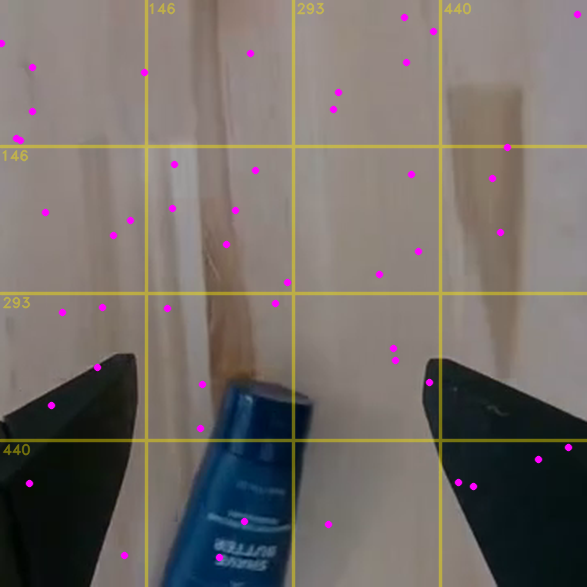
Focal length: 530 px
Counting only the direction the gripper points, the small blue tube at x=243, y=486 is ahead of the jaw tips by 31 millimetres.
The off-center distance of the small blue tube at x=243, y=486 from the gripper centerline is 7 millimetres left.
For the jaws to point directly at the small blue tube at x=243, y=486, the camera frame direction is down.
